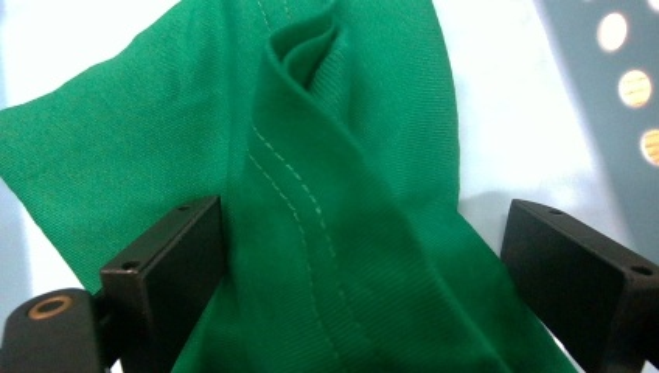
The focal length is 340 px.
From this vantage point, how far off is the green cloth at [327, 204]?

About 8.6 cm.

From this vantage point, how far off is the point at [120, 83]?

About 10.2 cm.

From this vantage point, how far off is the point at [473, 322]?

About 8.3 cm.

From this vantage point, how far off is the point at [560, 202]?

About 9.9 cm.

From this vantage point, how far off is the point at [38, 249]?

About 12.4 cm.

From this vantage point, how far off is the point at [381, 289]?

About 8.1 cm.

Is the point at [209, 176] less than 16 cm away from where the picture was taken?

Yes.

